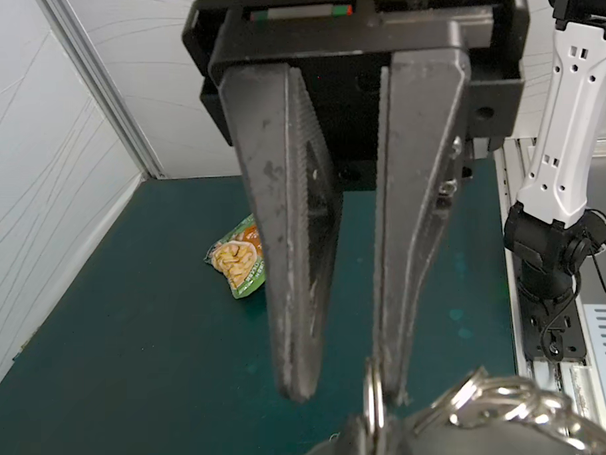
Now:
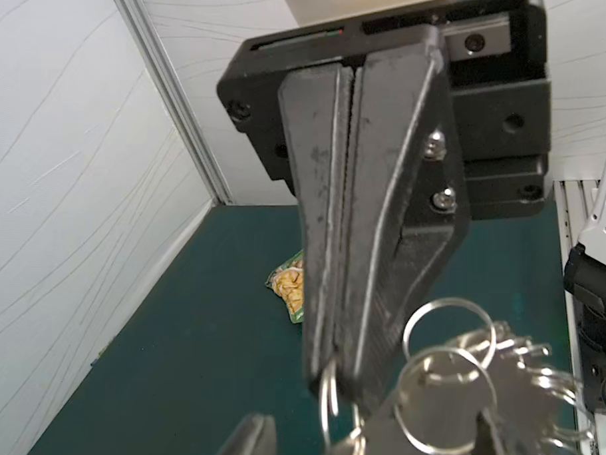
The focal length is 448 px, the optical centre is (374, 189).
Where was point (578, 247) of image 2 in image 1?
[517, 205]
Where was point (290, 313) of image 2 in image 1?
[232, 288]
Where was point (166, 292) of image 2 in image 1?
[95, 275]
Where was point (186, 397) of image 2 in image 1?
[124, 384]
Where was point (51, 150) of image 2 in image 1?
out of view
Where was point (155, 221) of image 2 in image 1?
[77, 200]
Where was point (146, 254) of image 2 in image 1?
[69, 236]
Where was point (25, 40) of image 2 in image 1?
out of view
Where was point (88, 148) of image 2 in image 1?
out of view
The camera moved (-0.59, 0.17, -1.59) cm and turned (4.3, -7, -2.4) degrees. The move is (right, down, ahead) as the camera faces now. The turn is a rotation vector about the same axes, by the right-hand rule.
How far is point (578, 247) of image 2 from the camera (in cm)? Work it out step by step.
Match in image 1: (517, 205)
Lens distortion: small
With the camera's turn undone = (517, 205) rotated by (-4.3, 7, 2.4) degrees = (580, 248)
Shift in x = 580 - 578 = 2 px, too small to triangulate
Depth ≈ 51.5 cm
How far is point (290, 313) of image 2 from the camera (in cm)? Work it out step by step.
Match in image 1: (232, 288)
Lens distortion: small, but non-square pixels can throw off triangulation
Depth ≈ 70.9 cm
